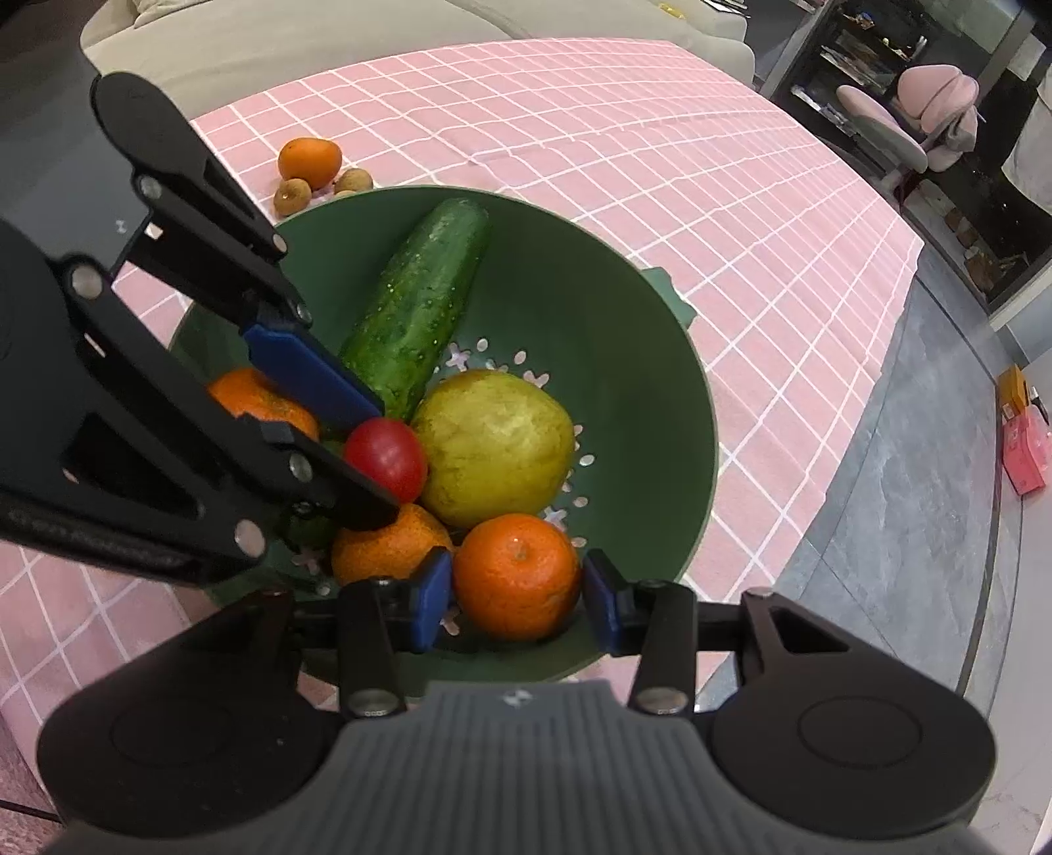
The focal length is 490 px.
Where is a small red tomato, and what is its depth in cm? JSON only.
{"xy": [381, 449], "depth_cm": 14.5}
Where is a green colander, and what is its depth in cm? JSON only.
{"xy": [560, 313], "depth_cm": 22.0}
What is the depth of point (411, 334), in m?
0.17
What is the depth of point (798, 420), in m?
0.29
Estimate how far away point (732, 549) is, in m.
0.24
